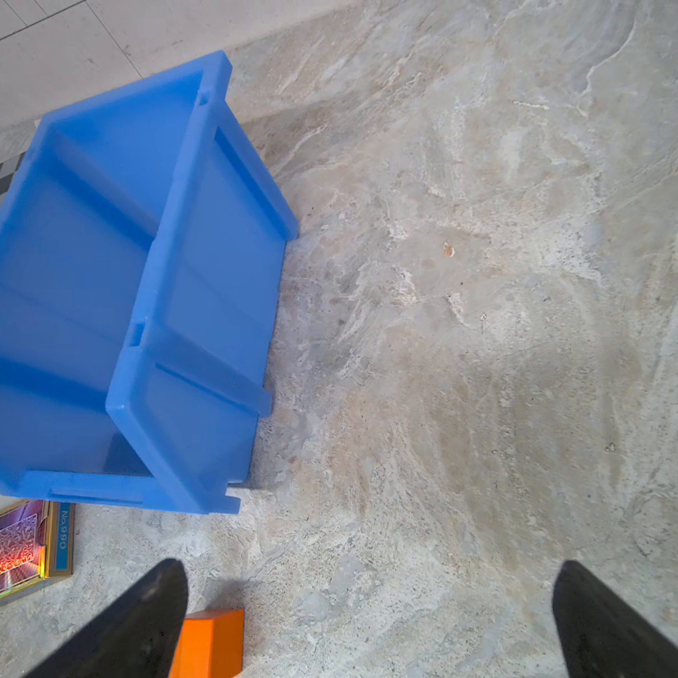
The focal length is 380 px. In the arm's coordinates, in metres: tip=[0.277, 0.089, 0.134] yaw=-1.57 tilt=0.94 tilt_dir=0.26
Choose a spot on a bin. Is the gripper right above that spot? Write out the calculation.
Bin: pixel (90, 389)
Going straight down, the gripper lands at: (436, 558)
Gap right in the picture: about -0.245 m
Gap up in the picture: about 0.106 m
Picture right, in the arm's axes = (cos(yaw), sin(yaw)) = (cos(-1.57), sin(-1.57)) = (0.001, -1.000)
Picture up, in the arm's axes = (-sin(yaw), cos(yaw)) = (1.000, 0.001)
Move = gap right * picture right + gap up * picture up = -0.245 * (0.001, -1.000) + 0.106 * (1.000, 0.001) = (0.106, 0.245) m
Goal = tip + move = (0.277, 0.089) + (0.106, 0.245) = (0.383, 0.334) m
Distance to move = sqrt(0.106^2 + 0.245^2) = 0.267 m
Lined up (within 0.02 m)? 0.267 >= 0.02, so no
